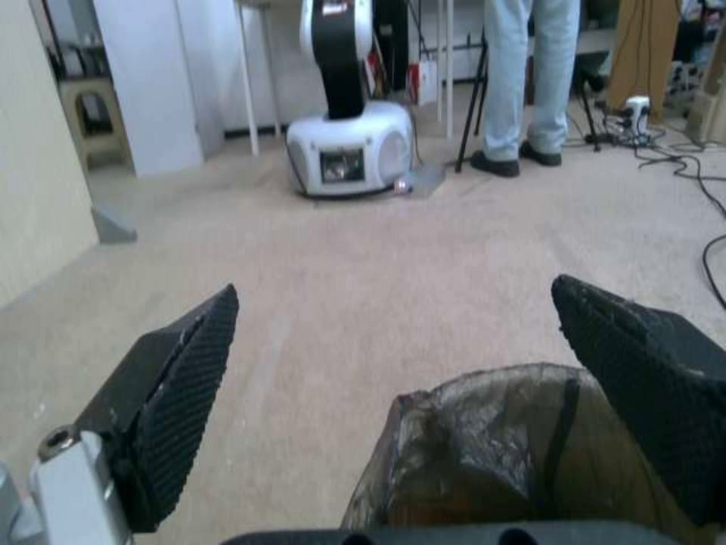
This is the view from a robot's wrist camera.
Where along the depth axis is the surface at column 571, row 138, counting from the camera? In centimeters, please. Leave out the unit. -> 175.7
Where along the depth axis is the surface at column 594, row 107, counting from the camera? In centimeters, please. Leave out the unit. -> 208.4
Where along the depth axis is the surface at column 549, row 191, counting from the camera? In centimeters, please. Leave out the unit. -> 126.3
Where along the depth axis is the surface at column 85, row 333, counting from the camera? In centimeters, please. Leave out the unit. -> 79.7
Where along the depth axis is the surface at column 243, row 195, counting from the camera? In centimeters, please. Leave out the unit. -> 144.5
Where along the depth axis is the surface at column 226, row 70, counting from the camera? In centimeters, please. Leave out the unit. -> 221.6
